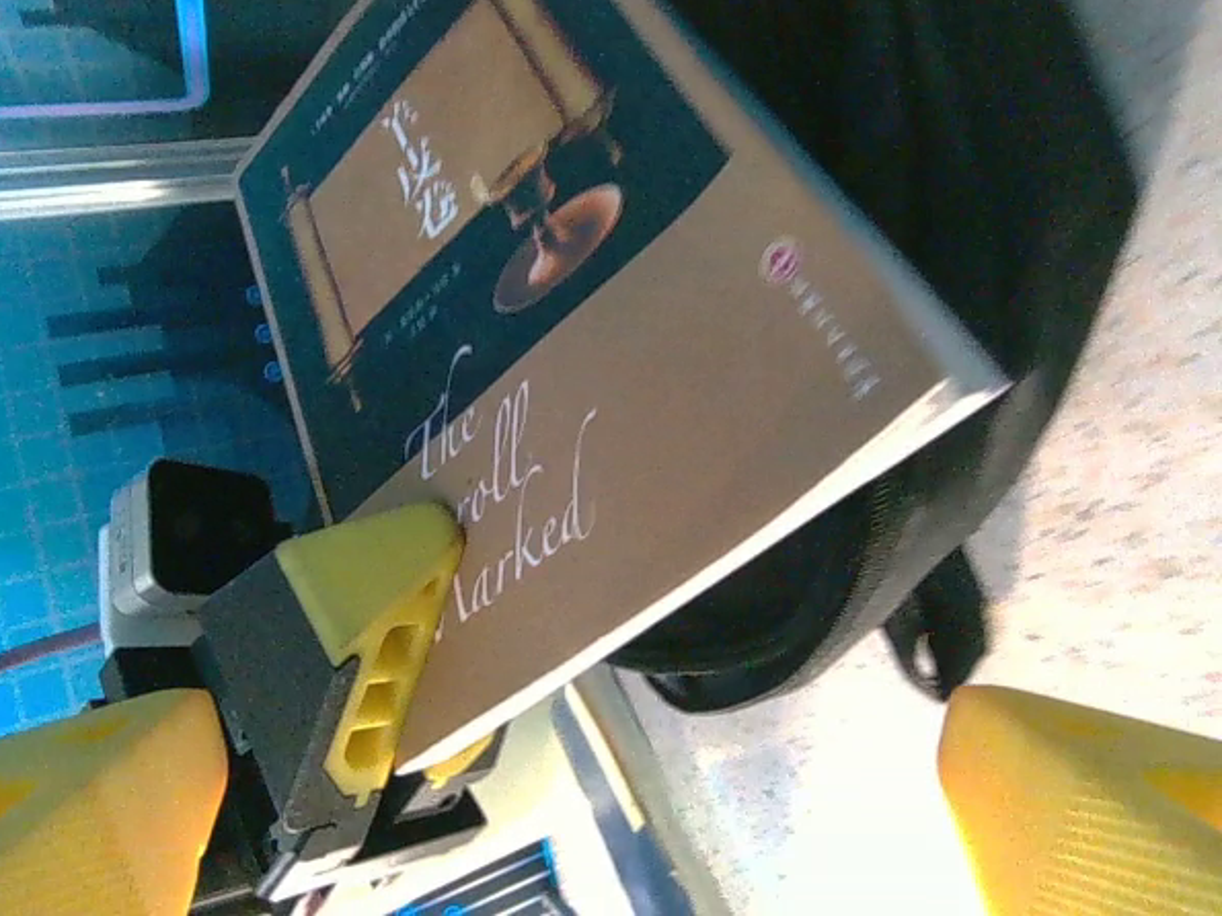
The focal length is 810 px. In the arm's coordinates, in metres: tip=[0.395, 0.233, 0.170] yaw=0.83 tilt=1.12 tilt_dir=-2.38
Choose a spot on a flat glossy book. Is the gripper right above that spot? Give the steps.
Flat glossy book: pixel (606, 341)
Spot straight below the gripper: right of the picture
Gap right in the picture ≈ -0.070 m
Gap up in the picture ≈ 0.022 m
Picture right, in the arm's axes = (cos(yaw), sin(yaw)) = (cos(0.83), sin(0.83)) = (0.675, 0.738)
Picture up, in the arm's axes = (-sin(yaw), cos(yaw)) = (-0.738, 0.675)
Move = gap right · picture right + gap up · picture up = -0.070 · (0.675, 0.738) + 0.022 · (-0.738, 0.675) = (-0.063, -0.037) m
Target = tip + move = (0.395, 0.233) + (-0.063, -0.037) = (0.332, 0.196) m
Distance to move = √((-0.063)² + (-0.037)²) = 0.073 m
Lined up (within 0.02 m)? 0.073 ≥ 0.02, so no
